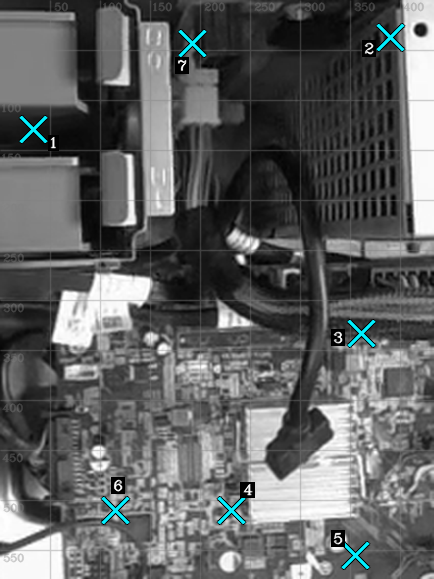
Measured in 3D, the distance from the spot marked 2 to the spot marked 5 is 22 centimetres.
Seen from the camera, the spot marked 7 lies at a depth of 21 centimetres.
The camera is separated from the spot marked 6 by 32 centimetres.
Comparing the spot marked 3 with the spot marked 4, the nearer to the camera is the spot marked 3.
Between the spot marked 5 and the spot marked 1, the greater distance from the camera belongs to the spot marked 5.
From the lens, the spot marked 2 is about 18 centimetres away.
